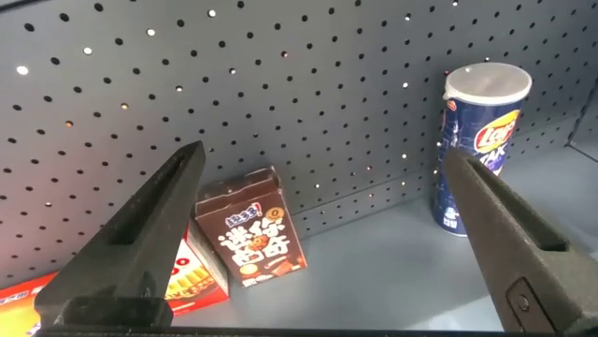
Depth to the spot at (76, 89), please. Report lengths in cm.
around 25.4 cm
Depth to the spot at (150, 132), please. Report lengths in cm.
around 29.4 cm
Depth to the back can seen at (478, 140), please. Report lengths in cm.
around 29.9 cm
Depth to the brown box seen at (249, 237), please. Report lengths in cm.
around 34.8 cm
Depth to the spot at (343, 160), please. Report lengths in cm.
around 38.0 cm
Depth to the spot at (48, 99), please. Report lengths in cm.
around 25.1 cm
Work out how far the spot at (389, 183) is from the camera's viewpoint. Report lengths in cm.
around 42.5 cm
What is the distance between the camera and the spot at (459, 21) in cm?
around 31.0 cm
